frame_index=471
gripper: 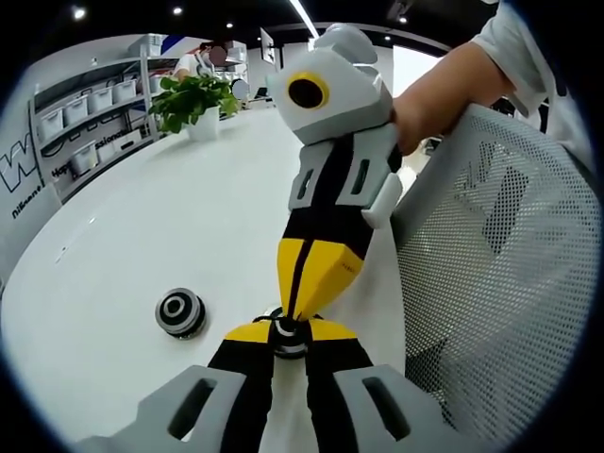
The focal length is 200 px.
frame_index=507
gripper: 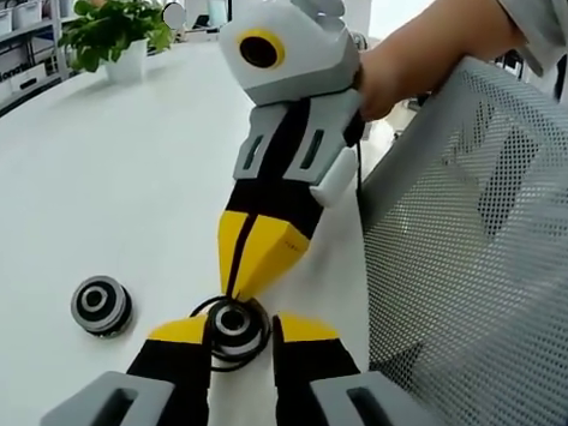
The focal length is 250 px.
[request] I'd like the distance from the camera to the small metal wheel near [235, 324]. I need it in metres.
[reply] 0.132
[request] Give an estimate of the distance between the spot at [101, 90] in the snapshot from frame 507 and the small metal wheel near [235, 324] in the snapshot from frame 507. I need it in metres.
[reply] 0.761
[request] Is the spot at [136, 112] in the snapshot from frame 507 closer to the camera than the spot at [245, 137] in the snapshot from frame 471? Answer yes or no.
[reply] Yes.
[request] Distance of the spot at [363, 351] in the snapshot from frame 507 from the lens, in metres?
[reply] 0.146
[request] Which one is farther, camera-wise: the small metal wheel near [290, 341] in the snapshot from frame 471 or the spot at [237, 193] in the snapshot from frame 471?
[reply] spot at [237, 193] in the snapshot from frame 471
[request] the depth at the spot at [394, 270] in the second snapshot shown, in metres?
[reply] 0.210
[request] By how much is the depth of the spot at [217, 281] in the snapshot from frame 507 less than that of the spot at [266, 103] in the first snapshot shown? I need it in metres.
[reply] 1.678
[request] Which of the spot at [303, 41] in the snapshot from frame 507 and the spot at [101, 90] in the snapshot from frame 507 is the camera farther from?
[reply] spot at [101, 90] in the snapshot from frame 507
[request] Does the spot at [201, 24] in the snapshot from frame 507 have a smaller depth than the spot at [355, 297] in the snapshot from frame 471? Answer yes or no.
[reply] No.
